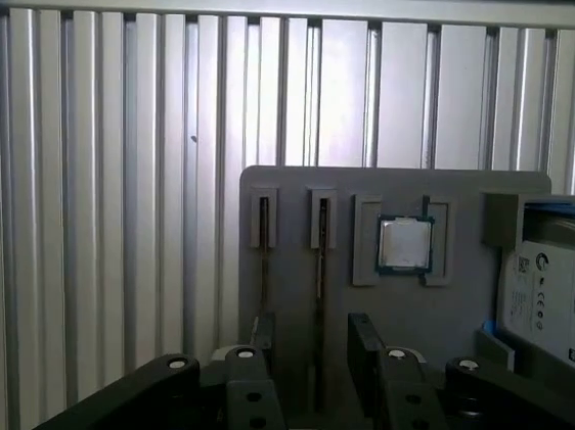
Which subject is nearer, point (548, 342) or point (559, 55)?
point (548, 342)

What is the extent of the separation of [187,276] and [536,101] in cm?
26.3

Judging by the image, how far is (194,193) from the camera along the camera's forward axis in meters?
0.27

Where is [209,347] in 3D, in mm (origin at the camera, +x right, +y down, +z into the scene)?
(-54, 91, 276)

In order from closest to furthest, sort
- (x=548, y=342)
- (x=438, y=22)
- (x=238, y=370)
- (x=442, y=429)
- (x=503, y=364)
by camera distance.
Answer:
(x=442, y=429), (x=238, y=370), (x=548, y=342), (x=503, y=364), (x=438, y=22)

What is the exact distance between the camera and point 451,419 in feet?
0.36

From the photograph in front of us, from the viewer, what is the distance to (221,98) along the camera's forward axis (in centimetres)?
26.4

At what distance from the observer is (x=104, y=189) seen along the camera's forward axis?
26.6cm

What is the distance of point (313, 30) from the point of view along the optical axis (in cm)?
26.3

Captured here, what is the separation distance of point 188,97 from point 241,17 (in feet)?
0.20

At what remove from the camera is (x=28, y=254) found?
268mm

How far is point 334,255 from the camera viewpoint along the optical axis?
0.26 m

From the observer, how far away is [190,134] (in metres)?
0.27

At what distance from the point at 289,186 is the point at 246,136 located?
45mm

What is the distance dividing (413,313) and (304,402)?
94mm

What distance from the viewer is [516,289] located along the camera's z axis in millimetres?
247

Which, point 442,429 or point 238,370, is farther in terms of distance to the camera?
point 238,370

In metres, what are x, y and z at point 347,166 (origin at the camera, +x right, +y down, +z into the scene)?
(0.039, -0.031, 0.263)

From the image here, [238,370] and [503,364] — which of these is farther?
[503,364]

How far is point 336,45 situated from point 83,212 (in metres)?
0.20

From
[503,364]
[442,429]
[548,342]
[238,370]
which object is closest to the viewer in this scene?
[442,429]

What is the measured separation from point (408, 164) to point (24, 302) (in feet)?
0.91

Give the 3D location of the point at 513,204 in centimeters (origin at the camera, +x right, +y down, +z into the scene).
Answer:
(13.1, -0.6, 23.5)
